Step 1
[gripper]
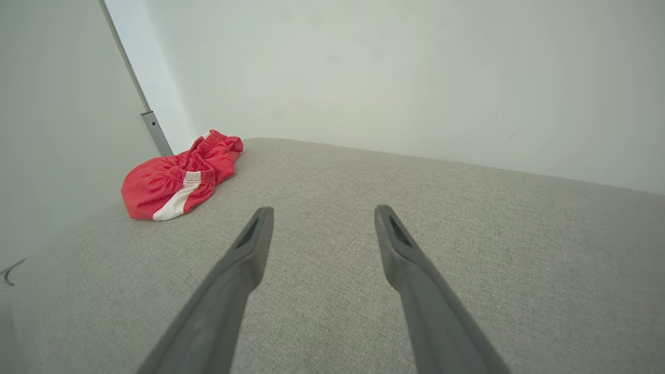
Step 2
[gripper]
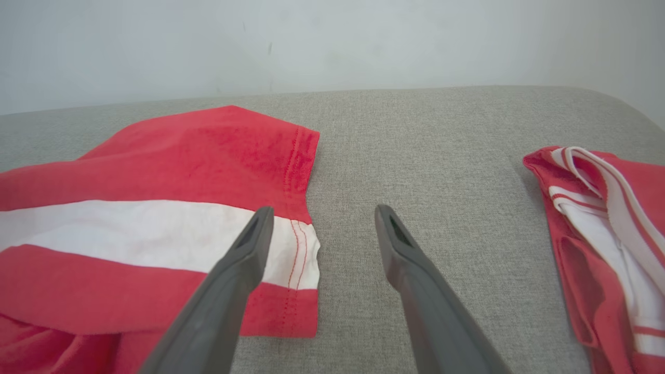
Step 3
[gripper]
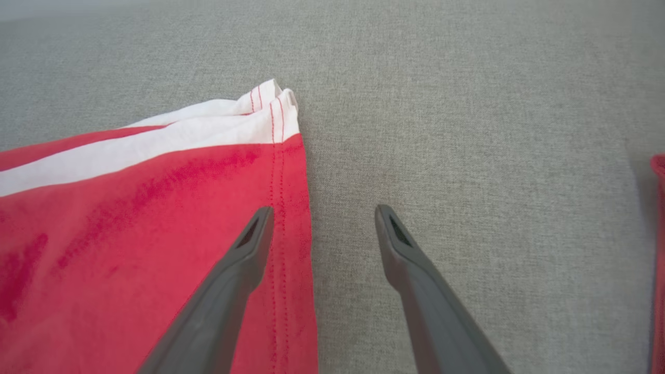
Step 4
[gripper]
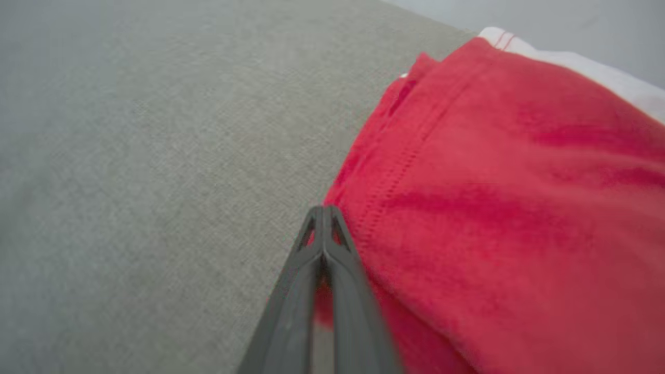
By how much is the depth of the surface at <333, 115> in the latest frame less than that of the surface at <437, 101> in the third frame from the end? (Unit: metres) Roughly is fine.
0.11 metres
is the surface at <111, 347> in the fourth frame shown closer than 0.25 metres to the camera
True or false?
true
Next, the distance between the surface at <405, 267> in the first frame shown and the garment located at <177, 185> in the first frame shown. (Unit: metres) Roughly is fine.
0.35 metres
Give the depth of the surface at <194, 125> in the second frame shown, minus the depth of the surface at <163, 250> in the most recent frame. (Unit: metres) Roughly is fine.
0.03 metres
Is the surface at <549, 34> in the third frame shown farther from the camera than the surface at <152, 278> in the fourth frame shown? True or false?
true
